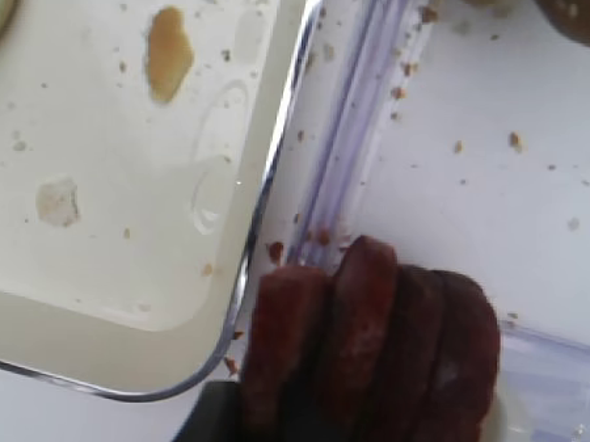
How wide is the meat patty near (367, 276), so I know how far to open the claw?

10 millimetres.

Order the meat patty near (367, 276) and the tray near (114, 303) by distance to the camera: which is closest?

The meat patty.

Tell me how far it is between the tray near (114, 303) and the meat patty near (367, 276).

99 millimetres.

